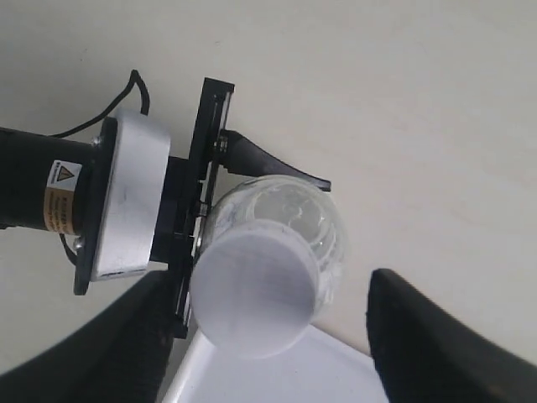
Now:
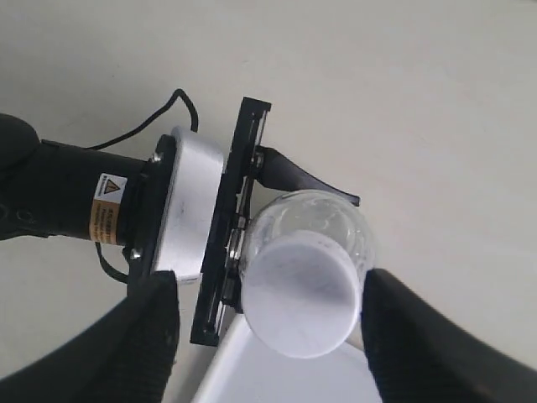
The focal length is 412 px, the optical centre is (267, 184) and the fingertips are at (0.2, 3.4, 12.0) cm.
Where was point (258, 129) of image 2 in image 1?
[223, 112]
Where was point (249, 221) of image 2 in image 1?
[211, 208]
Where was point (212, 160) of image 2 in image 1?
[158, 143]
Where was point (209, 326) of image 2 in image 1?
[177, 317]
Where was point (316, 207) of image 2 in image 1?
[281, 194]
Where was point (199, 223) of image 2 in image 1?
[145, 210]
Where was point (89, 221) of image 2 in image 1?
[43, 210]
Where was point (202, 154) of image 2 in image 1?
[147, 136]
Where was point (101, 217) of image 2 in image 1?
[55, 206]
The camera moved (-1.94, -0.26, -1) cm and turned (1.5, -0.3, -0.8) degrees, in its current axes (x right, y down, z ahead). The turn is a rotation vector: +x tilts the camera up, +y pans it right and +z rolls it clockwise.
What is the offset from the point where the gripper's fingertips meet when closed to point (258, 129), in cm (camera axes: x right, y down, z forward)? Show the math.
In image 1: (223, 112)
Lens distortion: small
With the camera's turn undone = (223, 112) rotated by (-1.5, 0.3, 0.8) degrees = (226, 123)
Shift in x = 226 − 258 = -32 px
Pixels from centre = 226 − 267 = -41 px
Depth = (focal length × move right − pixels from centre × move ahead) ÷ shift = (412 × (-1.94) − (-41) × (-1)) ÷ (-32) = (-799.28 − 41) ÷ (-32) = -840.28 ÷ (-32) = 26.3 cm
Right of the camera = (x − centre x) × depth ÷ focal length = (258 − 267) × 26.3 ÷ 412 = -0.6 cm
Down from the camera = (y − centre y) × depth ÷ focal length = (129 − 184) × 26.3 ÷ 412 = -3.5 cm
From the fingertips = (right, down, depth) − fingertips = (-0.6, -3.5, 26.3) − (0.2, 3.4, 12.0) = (-0.8, -6.9, 14.3) cm
Between the fingers? no
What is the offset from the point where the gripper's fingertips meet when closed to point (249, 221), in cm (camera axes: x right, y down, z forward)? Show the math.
In image 1: (211, 208)
Lens distortion: small
With the camera's turn undone = (211, 208) rotated by (-1.5, 0.3, 0.8) degrees = (213, 218)
Shift in x = 213 − 249 = -36 px
Pixels from centre = 213 − 267 = -54 px
Depth = (focal length × move right − pixels from centre × move ahead) ÷ shift = (412 × (-1.94) − (-54) × (-1)) ÷ (-36) = (-799.28 − 54) ÷ (-36) = -853.28 ÷ (-36) = 23.7 cm
Right of the camera = (x − centre x) × depth ÷ focal length = (249 − 267) × 23.7 ÷ 412 = -1.0 cm
Down from the camera = (y − centre y) × depth ÷ focal length = (221 − 184) × 23.7 ÷ 412 = 2.1 cm
From the fingertips = (right, down, depth) − fingertips = (-1.0, 2.1, 23.7) − (0.2, 3.4, 12.0) = (-1.2, -1.3, 11.7) cm
Between the fingers? no
